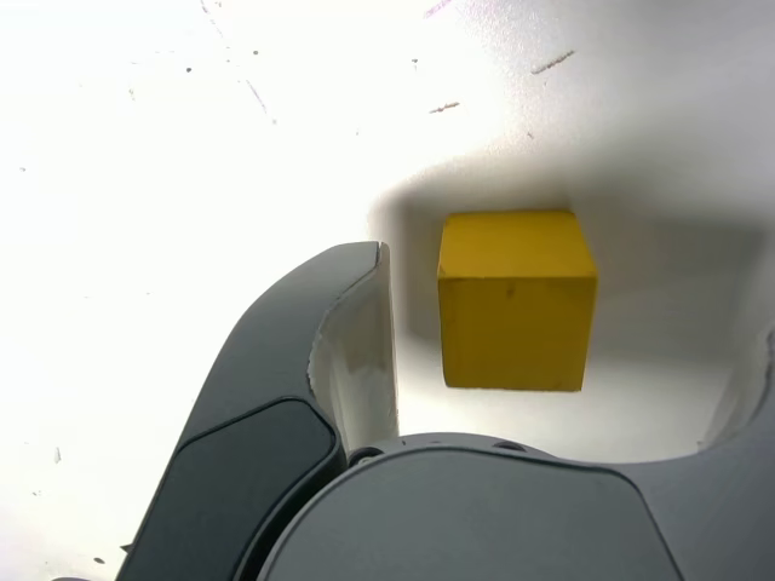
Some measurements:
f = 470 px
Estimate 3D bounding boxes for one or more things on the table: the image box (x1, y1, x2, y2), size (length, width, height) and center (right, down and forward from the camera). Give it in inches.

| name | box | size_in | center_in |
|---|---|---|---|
| yellow cube | [437, 211, 597, 391] | [1.6, 1.5, 1.6] | [1.5, 0.0, 5.7] |

